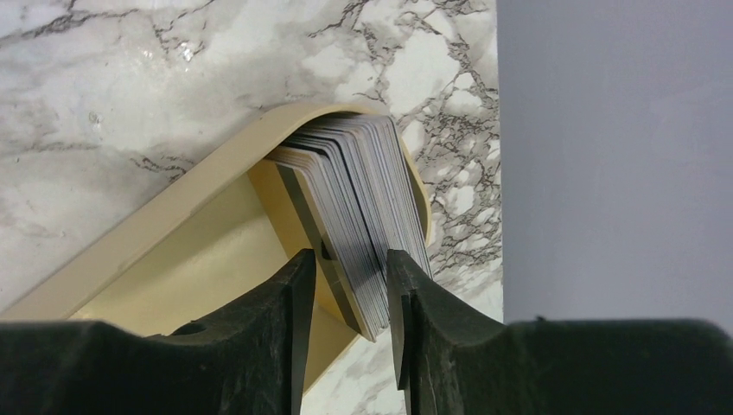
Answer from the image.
Input: Am I, at my fingertips, closer than 2in to the tan shallow box near [200, 245]?
A: No
B: Yes
Output: A: No
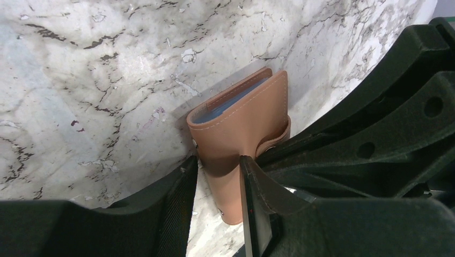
Input: Am I, at my fingertips, closer than 1.8in to the brown card holder near [250, 128]?
A: Yes
B: No
Output: A: Yes
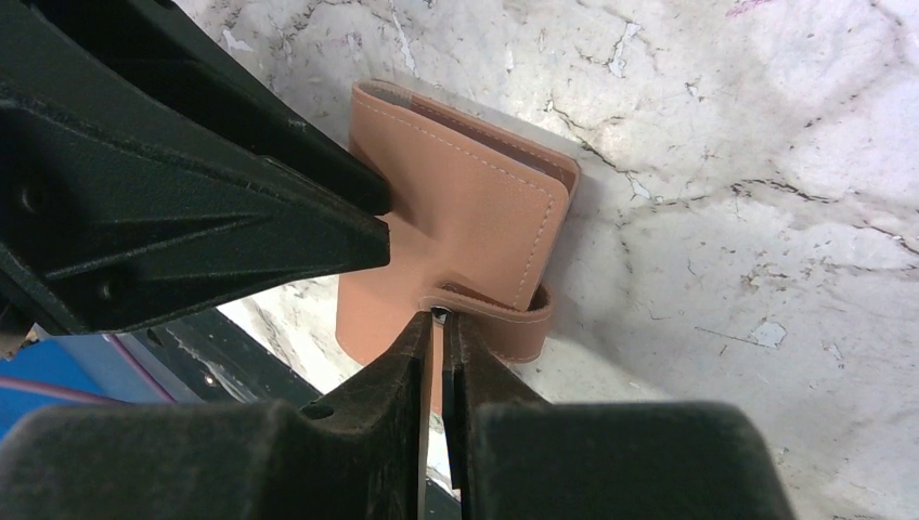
Input: Am I, at my fingertips, closer than 1in to the brown card holder near [483, 184]?
A: Yes
B: No
Output: B: No
